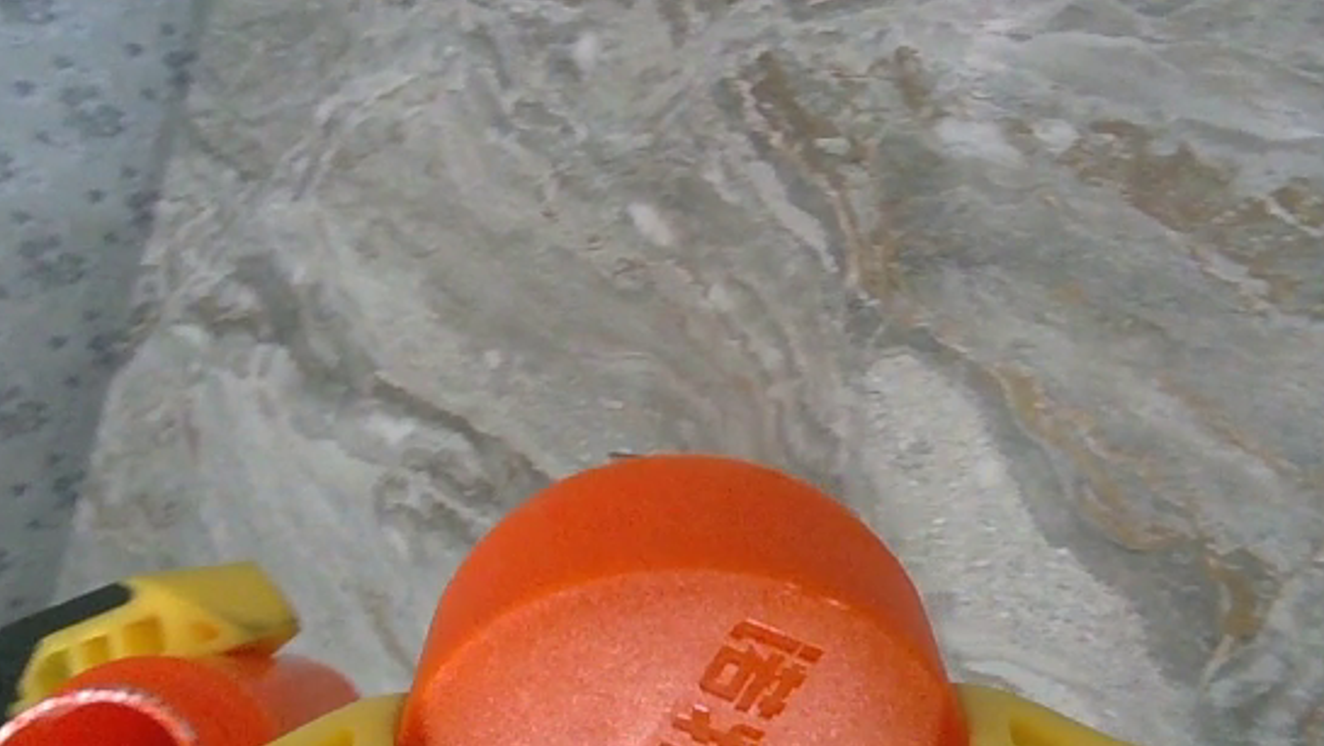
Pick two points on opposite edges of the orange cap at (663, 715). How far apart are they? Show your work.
Physical size ~ 4.6 cm
Edges: (404, 715), (960, 715)
Size in the image = 960 - 404 = 556 px
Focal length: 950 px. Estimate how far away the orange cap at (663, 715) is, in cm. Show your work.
Distance from the camera = focal length * physical size / size in the image = 950 * 4.6 / 556 = 7.9 cm
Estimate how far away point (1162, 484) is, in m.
0.337
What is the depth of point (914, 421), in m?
0.386
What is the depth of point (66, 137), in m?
0.697
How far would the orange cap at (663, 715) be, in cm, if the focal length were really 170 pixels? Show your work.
Distance from the camera = focal length * physical size / size in the image = 170 * 4.6 / 556 = 1.4 cm
